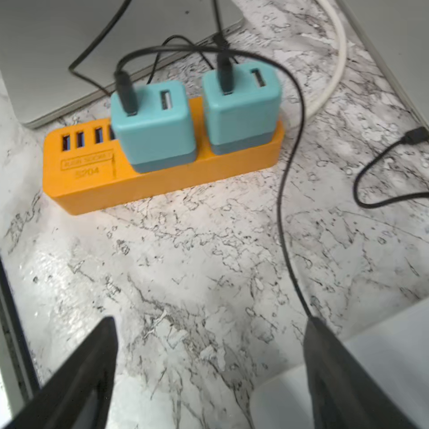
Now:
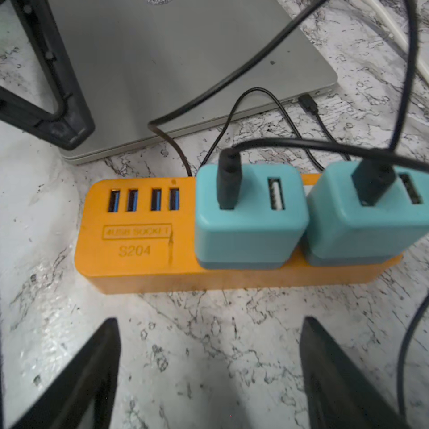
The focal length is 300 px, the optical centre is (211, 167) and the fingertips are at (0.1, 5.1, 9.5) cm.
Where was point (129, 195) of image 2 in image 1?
[77, 136]
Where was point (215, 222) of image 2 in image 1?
[124, 125]
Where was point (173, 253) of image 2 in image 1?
[116, 168]
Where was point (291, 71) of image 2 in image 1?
[203, 16]
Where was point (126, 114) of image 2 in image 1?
[67, 78]
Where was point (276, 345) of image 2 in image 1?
[207, 221]
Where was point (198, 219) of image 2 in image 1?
[115, 128]
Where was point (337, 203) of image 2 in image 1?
[208, 97]
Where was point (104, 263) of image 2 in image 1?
[65, 185]
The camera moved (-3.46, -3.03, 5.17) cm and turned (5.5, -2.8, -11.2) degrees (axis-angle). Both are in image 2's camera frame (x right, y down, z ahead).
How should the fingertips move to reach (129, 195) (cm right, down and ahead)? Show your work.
Match in image 1: (77, 136)
Lens distortion: small, but non-square pixels can throw off triangulation
Estimated depth ~ 15.7 cm
Right of the camera ~ -4.3 cm
Down from the camera ~ 1.3 cm
From the fingertips = (right, down, depth) - fingertips = (-4.3, 1.3, 15.7) - (0.1, 5.1, 9.5) = (-4.4, -3.8, 6.2) cm
If I closed now, would that point be between the fingertips? no
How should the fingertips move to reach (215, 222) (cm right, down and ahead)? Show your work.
Match in image 1: (124, 125)
Lens distortion: small, but non-square pixels can throw off triangulation
Estimated depth ~ 10.5 cm
Right of the camera = (x - centre x) * depth / focal length = (215 - 211) * 10.5 / 300 = 0.1 cm
Down from the camera = (y - centre y) * depth / focal length = (222 - 167) * 10.5 / 300 = 1.9 cm
From the fingertips = (right, down, depth) - fingertips = (0.1, 1.9, 10.5) - (0.1, 5.1, 9.5) = (0.0, -3.2, 1.0) cm
If I closed now, would that point be between the fingertips? no
